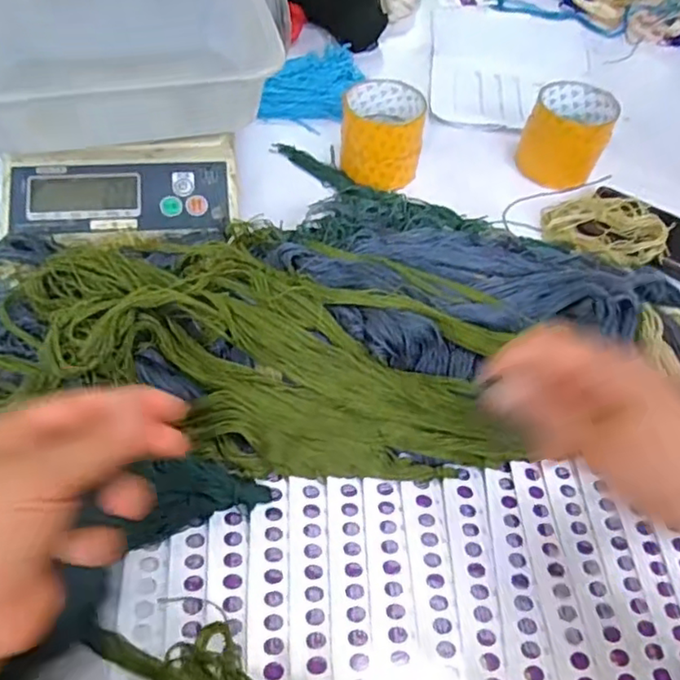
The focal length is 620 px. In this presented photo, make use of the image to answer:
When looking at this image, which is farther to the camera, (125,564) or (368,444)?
(368,444)

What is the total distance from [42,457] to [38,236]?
0.989ft

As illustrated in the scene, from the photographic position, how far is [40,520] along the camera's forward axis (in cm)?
25.9

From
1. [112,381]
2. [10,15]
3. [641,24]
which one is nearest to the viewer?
[112,381]

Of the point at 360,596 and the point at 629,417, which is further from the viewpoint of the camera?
the point at 360,596

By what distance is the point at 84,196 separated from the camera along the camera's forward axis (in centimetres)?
54.0

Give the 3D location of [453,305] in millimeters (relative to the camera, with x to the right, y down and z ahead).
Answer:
(87, -26, 470)

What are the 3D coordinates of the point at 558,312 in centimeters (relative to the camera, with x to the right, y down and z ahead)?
(16.6, -2.1, 46.9)

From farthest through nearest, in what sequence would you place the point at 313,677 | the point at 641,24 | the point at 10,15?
the point at 641,24 → the point at 10,15 → the point at 313,677

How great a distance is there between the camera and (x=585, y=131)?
0.615 m

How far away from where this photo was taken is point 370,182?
2.072 ft

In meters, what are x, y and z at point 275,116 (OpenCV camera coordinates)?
(-0.072, -0.249, 0.685)

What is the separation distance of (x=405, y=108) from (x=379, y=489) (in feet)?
1.329

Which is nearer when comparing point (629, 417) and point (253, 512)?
point (629, 417)

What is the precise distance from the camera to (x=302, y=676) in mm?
358

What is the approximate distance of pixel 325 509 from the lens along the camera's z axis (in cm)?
41.9

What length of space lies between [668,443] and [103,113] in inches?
19.01

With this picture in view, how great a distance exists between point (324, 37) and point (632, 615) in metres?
0.721

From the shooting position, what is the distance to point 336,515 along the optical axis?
41.7 centimetres

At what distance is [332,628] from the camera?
0.375 metres

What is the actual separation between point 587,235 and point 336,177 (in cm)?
25.7

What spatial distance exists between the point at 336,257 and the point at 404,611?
26.7cm

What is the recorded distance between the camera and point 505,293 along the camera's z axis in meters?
0.484
